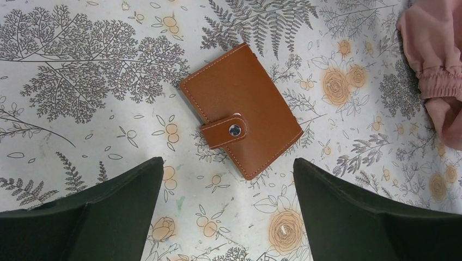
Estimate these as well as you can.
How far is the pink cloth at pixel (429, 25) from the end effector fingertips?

34.5cm.

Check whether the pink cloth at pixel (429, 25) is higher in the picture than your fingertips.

Yep.

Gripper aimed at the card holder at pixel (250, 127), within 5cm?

Yep.

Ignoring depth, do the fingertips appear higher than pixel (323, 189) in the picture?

Yep.

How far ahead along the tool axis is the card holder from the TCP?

5.7cm.

